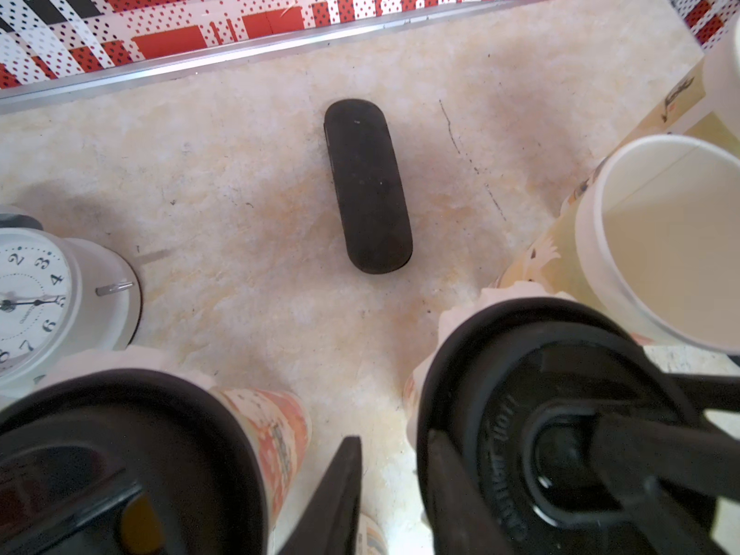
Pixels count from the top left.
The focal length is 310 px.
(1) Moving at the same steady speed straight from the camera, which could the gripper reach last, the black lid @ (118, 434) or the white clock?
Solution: the white clock
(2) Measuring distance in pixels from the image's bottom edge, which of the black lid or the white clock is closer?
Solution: the black lid
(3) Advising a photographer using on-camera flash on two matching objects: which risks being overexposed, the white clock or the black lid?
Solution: the black lid
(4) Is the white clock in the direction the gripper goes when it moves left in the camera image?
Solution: yes
